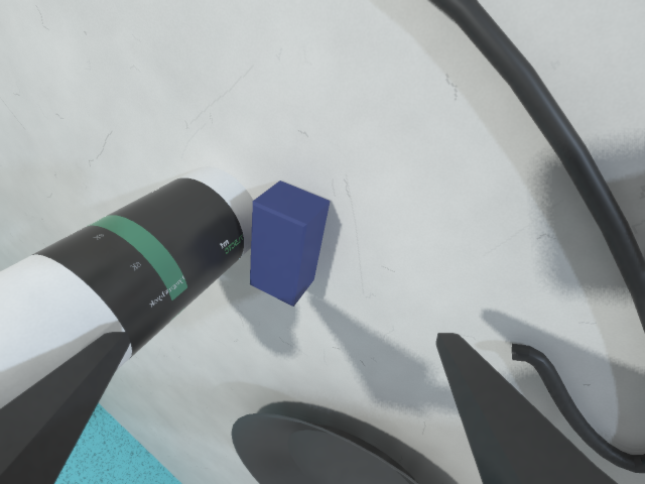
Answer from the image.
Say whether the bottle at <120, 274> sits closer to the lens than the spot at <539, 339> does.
yes
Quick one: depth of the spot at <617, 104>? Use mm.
96 millimetres
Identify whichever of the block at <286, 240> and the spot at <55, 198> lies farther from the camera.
the spot at <55, 198>
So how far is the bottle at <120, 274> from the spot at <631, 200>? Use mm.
165 millimetres
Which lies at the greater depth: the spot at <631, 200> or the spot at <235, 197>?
the spot at <235, 197>
